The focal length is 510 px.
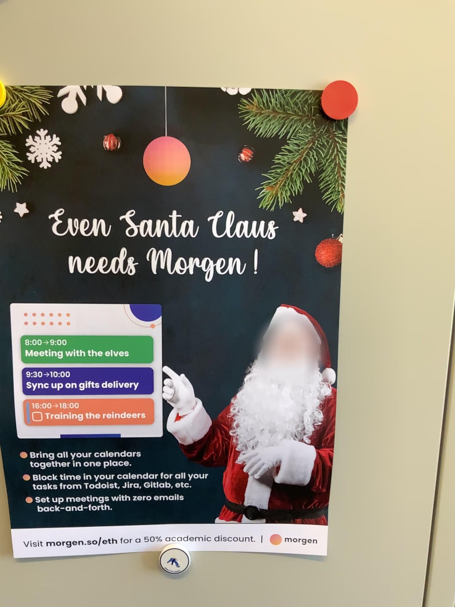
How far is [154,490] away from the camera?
0.47 metres

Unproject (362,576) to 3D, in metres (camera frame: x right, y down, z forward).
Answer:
(0.13, 0.28, 0.50)

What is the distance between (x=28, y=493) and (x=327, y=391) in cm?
29

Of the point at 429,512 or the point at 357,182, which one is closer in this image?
the point at 357,182

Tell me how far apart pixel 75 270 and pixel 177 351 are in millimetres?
110

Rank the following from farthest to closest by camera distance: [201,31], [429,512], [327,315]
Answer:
[429,512] → [327,315] → [201,31]

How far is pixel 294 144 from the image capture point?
0.42 m

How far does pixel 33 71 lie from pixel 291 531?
1.53ft

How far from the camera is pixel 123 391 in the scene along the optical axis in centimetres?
44

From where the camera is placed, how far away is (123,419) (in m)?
0.45

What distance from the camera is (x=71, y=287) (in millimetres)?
430

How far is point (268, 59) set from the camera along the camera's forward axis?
0.41 metres

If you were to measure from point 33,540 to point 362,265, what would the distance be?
398 millimetres

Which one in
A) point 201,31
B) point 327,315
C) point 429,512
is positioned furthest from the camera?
point 429,512

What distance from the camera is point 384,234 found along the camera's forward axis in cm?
44

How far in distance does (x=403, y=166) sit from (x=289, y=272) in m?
0.13

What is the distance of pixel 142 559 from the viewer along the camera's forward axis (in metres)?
0.49

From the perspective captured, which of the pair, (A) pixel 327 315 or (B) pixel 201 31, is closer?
(B) pixel 201 31

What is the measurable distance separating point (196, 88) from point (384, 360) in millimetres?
285

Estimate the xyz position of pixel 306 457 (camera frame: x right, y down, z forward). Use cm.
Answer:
(7, 15, 47)

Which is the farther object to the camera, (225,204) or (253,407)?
(253,407)

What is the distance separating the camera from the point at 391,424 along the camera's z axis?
1.55 feet

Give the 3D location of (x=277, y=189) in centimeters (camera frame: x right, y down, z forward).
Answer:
(4, -9, 43)
